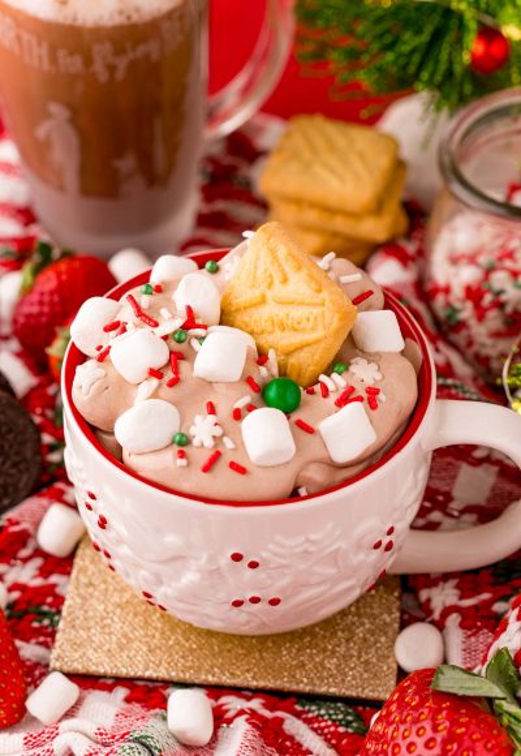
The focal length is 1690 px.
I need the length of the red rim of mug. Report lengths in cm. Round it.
10 cm
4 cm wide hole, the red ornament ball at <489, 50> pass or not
Yes
